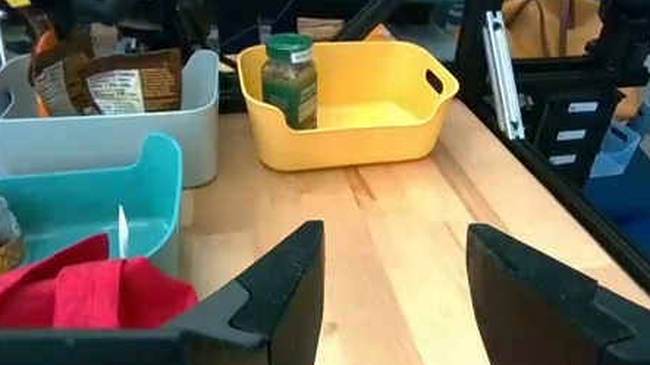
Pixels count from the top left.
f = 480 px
**distance camera point x=116, y=68
1: 81.3 centimeters 2: 173.0 centimeters 3: 38.2 centimeters 4: 368.2 centimeters**
3

**Depth reading at point x=87, y=75?
1: 17.5 centimeters 2: 38.2 centimeters 3: 3.7 centimeters 4: 8.0 centimeters**
2

**Report the depth value at point x=462, y=334.
1: 31.6 centimeters 2: 18.0 centimeters**
1

**Quick one: point x=347, y=323 or point x=618, y=119, which is farther out from the camera?
1: point x=347, y=323 2: point x=618, y=119**
2

**Range to point x=521, y=342?
1: 7.8 centimeters 2: 13.6 centimeters 3: 23.7 centimeters 4: 4.5 centimeters**
1

**Tell me the distance from the viewpoint to point x=611, y=141.
1: 22.2 centimeters 2: 96.9 centimeters 3: 46.3 centimeters**
2

